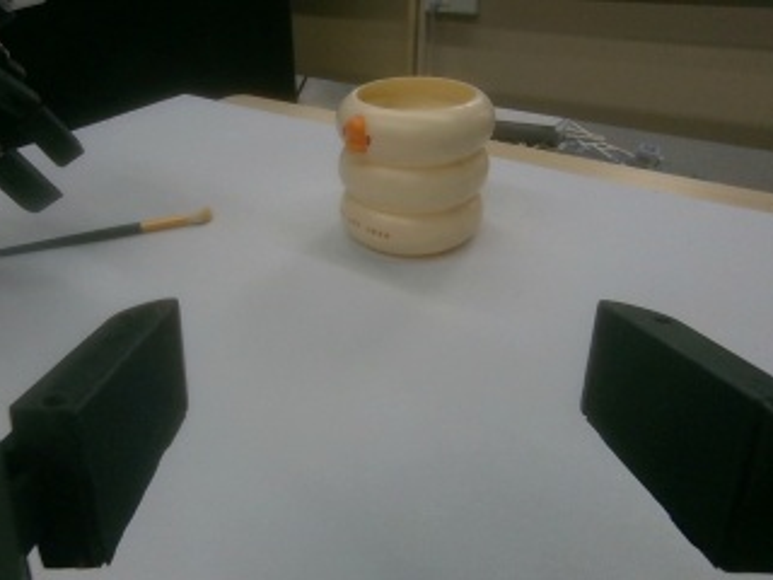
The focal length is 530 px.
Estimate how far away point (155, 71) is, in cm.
143.2
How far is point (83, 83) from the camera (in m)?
1.273
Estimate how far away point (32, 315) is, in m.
0.333
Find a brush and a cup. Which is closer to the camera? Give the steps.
Brush: pixel (102, 233), depth ~ 41.2 cm
Cup: pixel (416, 163), depth ~ 32.3 cm
Compare the depths: 32.3 < 41.2
Closer to the camera: cup
